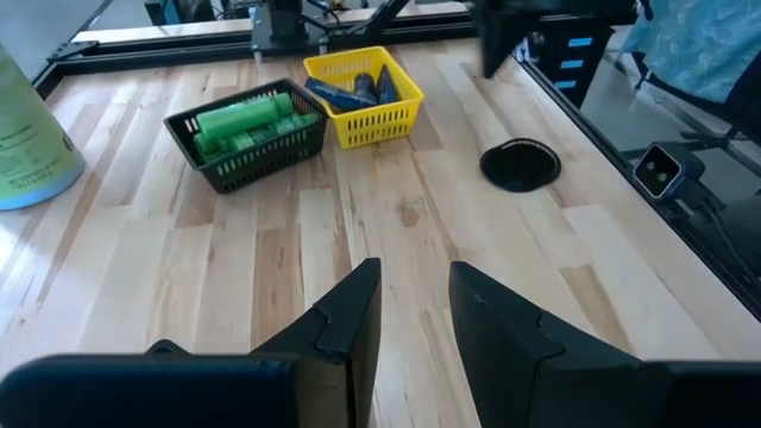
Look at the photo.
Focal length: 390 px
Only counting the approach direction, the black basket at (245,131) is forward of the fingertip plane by 31.6 centimetres.
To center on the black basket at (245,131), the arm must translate left.
